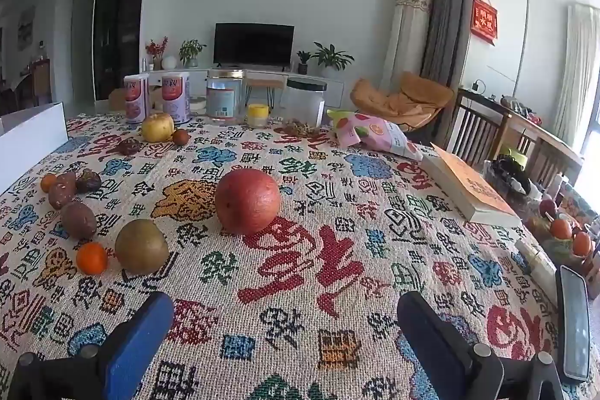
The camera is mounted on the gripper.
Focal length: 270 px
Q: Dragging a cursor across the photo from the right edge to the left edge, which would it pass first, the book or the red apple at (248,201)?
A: the book
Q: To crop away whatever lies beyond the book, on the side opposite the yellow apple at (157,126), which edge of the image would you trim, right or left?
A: right
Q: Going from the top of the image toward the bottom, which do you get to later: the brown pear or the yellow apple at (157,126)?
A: the brown pear
